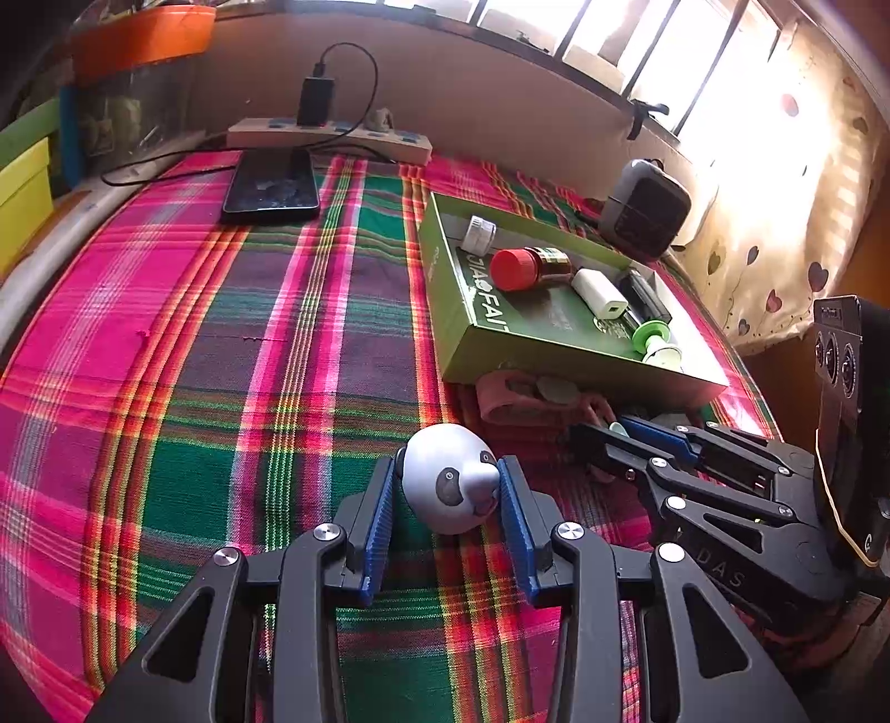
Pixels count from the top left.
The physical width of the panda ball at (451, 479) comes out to 3.2 cm.
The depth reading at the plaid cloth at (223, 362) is 13.1 cm.
